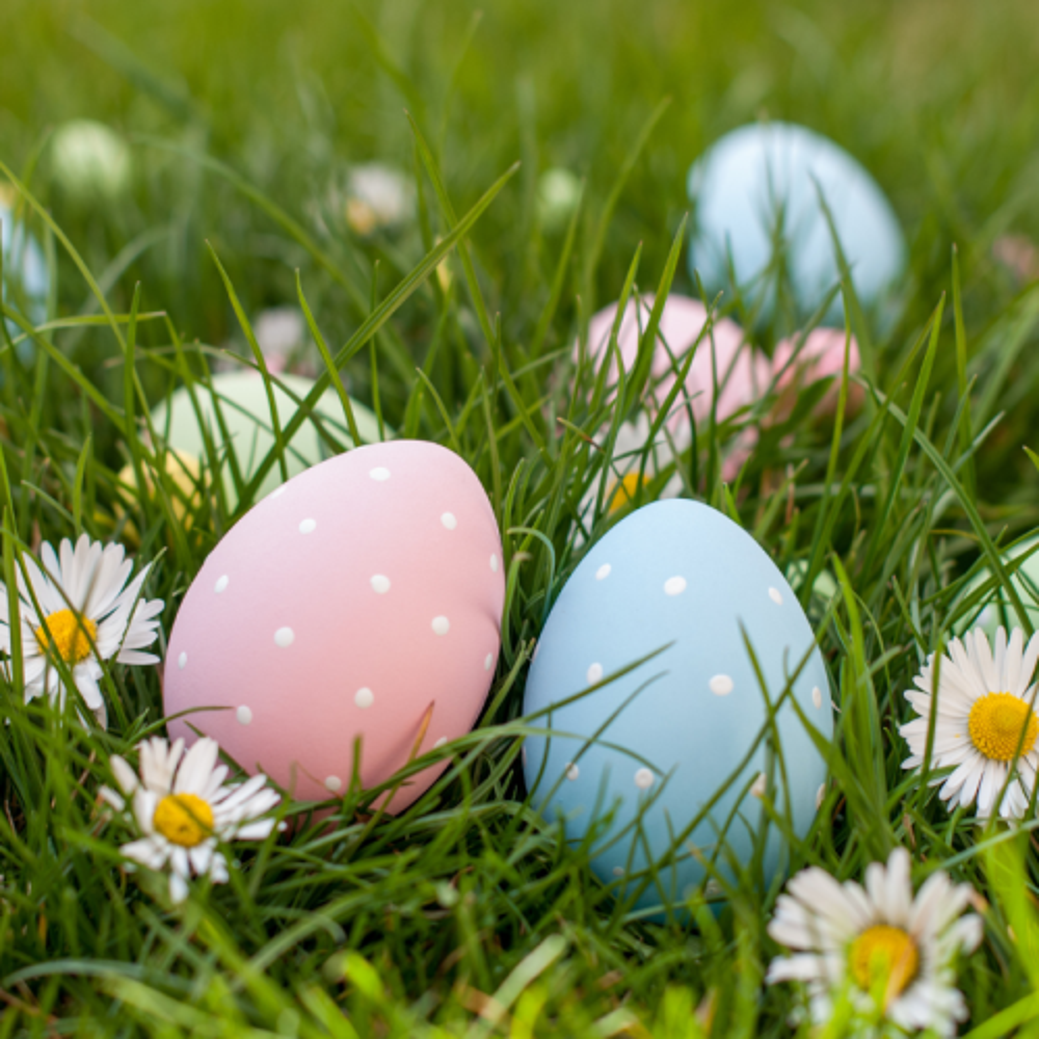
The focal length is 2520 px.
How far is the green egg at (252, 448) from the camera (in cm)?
40.0
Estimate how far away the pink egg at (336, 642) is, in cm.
34.6
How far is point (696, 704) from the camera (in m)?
0.34
